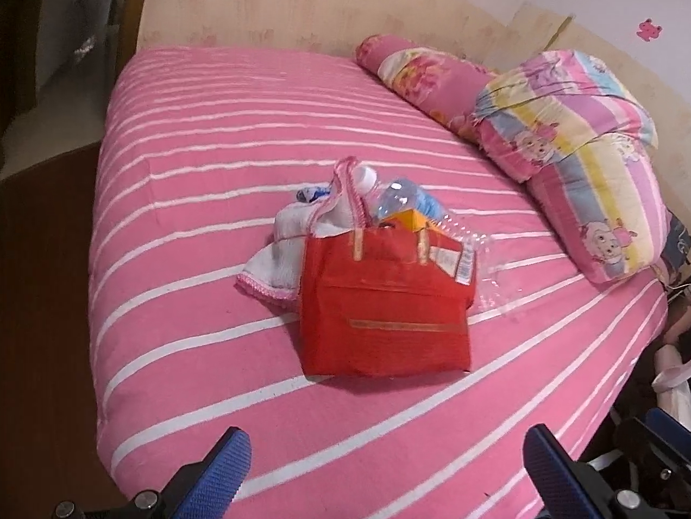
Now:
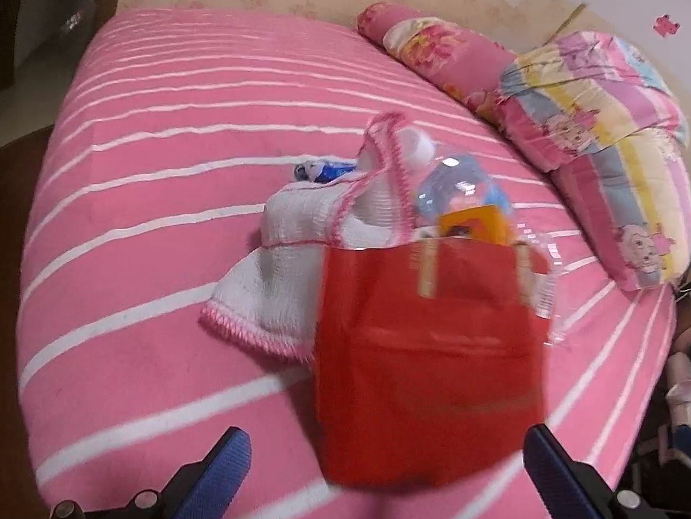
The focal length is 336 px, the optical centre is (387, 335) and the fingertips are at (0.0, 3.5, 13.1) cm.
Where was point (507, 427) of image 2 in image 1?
[418, 344]
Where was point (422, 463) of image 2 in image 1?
[359, 358]
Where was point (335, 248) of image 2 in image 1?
[310, 237]
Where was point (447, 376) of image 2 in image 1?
[371, 303]
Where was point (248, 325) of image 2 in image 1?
[264, 285]
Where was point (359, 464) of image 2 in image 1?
[320, 358]
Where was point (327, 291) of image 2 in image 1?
[306, 261]
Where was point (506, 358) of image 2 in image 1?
[410, 294]
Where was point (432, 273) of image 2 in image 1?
[360, 247]
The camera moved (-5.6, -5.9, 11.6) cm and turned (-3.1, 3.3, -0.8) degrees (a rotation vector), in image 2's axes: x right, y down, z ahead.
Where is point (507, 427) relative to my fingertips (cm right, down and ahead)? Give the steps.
Match in image 1: (418, 344)
Lens distortion: too large to triangulate
Depth ≈ 17.2 cm
Right of the camera ≈ 6.7 cm
Down from the camera ≈ 5.1 cm
Offset = (right, down, depth) - fingertips = (6.7, 5.1, 17.2) - (0.0, 3.5, 13.1) = (6.7, 1.6, 4.1) cm
Between the fingers? no
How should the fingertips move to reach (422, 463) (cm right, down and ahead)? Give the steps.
Match in image 1: (359, 358)
Lens distortion: small
Corrected for the turn = (359, 358) rotated by (3.1, -3.3, 0.8) degrees = (339, 339)
Shift in y = 339 - 463 = -124 px
Pixels from centre = 339 - 335 = 4 px
Depth = (focal length × move down - pixels from centre × move ahead) / shift = (336 × (-5.9) - 4 × 11.6) / (-124) = (-1982.4 - 46.4) / (-124) = -2028.8 / (-124) = 16.4 cm
Right of the camera ≈ 1.9 cm
Down from the camera ≈ 6.6 cm
Offset = (right, down, depth) - fingertips = (1.9, 6.6, 16.4) - (0.0, 3.5, 13.1) = (1.9, 3.1, 3.3) cm
Between the fingers? no
